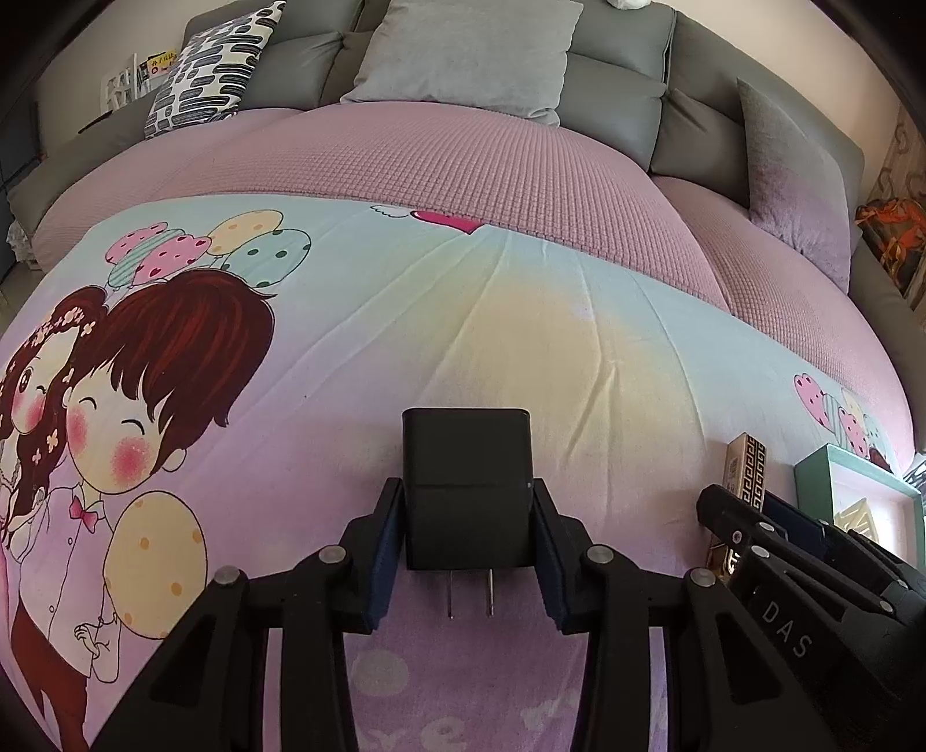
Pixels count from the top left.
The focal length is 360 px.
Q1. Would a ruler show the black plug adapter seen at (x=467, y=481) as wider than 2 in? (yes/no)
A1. No.

